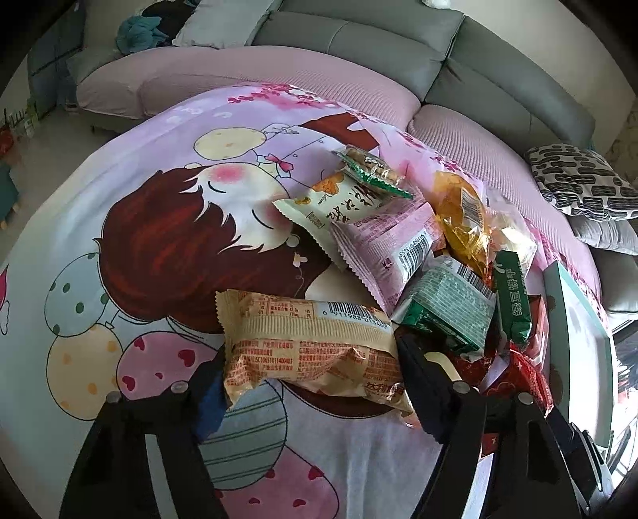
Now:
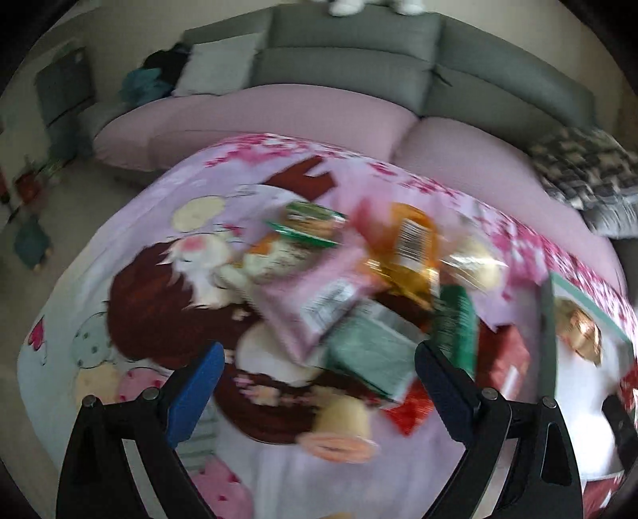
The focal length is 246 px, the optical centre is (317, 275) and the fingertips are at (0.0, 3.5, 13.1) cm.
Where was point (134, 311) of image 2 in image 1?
[144, 251]
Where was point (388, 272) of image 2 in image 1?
[457, 231]
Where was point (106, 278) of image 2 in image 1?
[99, 210]
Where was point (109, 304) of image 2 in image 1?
[103, 243]
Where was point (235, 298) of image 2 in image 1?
[288, 240]
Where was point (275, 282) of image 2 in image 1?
[361, 222]
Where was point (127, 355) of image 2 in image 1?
[133, 314]
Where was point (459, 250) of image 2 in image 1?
[503, 223]
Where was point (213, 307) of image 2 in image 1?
[261, 249]
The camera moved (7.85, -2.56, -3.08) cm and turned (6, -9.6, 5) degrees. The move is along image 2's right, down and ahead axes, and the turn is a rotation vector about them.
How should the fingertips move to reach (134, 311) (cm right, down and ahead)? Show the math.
Same point in image 1: (144, 251)
Lens distortion: too large to triangulate
Depth by eye ≈ 17.6 cm
Right of the camera ≈ -16.8 cm
Down from the camera ≈ 3.3 cm
From the fingertips = (right, down, depth) - fingertips = (-16.8, 3.3, 17.6) - (0.0, 3.5, 13.1) = (-16.8, -0.2, 4.5) cm
Between the fingers? no
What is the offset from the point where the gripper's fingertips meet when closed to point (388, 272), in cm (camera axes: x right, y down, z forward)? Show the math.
Same point in image 1: (457, 231)
Lens distortion: too large to triangulate
Depth by eye ≈ 18.2 cm
Right of the camera = (x - centre x) · depth / focal length = (388 - 317) · 18.2 / 246 = 5.3 cm
Down from the camera = (y - centre y) · depth / focal length = (272 - 275) · 18.2 / 246 = -0.2 cm
From the fingertips = (right, down, depth) - fingertips = (5.3, -0.2, 18.2) - (0.0, 3.5, 13.1) = (5.3, -3.7, 5.1) cm
Between the fingers? no
